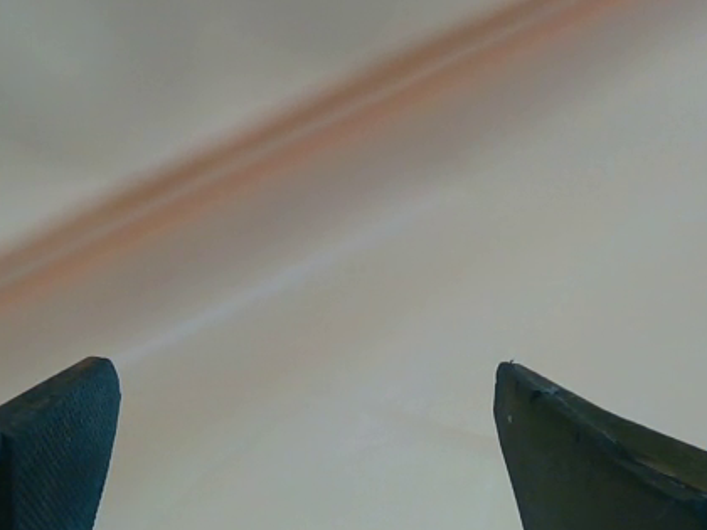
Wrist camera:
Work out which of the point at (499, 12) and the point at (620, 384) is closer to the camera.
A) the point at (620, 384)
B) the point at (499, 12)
B

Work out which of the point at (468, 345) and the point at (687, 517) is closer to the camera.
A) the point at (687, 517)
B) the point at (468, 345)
A

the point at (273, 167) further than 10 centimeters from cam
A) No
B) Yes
B

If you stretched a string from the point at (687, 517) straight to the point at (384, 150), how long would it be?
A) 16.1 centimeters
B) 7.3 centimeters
A

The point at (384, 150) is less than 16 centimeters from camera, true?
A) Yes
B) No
B

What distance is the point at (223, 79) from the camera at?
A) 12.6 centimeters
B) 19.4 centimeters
B

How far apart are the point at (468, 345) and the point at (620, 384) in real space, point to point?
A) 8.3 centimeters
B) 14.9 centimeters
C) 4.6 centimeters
A

